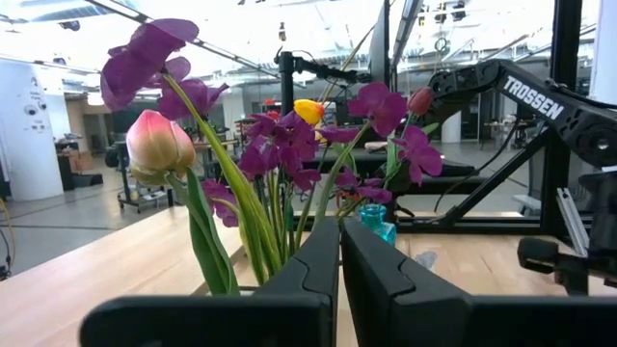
depth offset the spot at pixel 426,224 relative to the spot at pixel 338,324: 0.297 metres.
farther from camera (the spot at pixel 466,234 vs the pink bud at 158,143): The spot at pixel 466,234.
the spot at pixel 514,253 distance to camera: 0.595 metres.
the spot at pixel 560,162 camera range: 0.632 metres.
closer to camera (the spot at pixel 282,289 vs the spot at pixel 50,285): The spot at pixel 282,289.
measured distance the spot at pixel 426,224 to the pink bud at 158,143: 0.665 metres.
